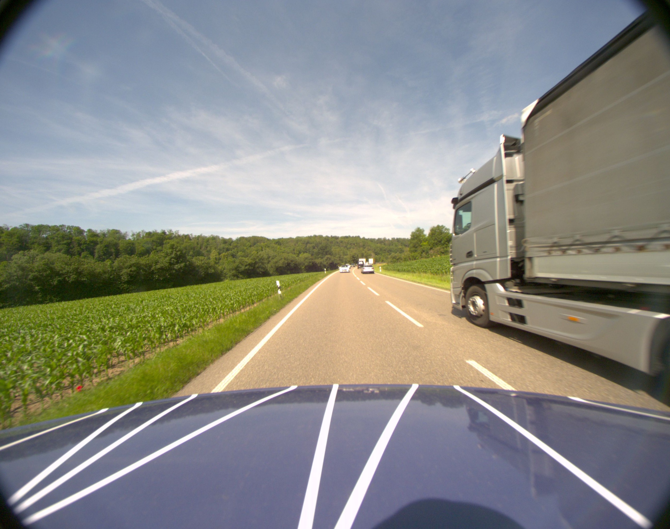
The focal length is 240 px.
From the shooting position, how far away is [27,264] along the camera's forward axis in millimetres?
41705

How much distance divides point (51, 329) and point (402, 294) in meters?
17.2

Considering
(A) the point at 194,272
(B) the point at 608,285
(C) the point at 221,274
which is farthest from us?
(C) the point at 221,274

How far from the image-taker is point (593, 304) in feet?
10.3

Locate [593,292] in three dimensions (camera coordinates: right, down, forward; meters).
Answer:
(3.17, 0.31, 2.90)

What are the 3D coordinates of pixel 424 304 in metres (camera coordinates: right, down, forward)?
(3.52, 1.47, 9.34)

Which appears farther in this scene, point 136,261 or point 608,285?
point 136,261

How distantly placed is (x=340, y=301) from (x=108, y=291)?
6426 centimetres

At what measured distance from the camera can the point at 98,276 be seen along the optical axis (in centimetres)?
4978

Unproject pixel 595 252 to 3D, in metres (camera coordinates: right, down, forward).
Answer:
(3.13, -0.17, 2.84)

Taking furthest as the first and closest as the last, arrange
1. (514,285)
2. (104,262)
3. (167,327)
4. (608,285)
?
(104,262) > (167,327) > (514,285) > (608,285)

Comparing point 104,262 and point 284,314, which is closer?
point 284,314

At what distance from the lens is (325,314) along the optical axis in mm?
8054

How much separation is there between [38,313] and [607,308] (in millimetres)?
36800

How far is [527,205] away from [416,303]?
20.4 ft

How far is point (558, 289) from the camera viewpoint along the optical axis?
11.0ft

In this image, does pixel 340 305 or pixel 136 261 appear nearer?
pixel 340 305

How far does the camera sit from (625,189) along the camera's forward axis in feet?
10.0

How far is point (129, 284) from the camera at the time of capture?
5512 cm

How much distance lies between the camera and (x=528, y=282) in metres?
3.90

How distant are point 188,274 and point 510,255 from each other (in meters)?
77.1

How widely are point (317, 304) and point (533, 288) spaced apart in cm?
768

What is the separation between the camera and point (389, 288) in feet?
51.0
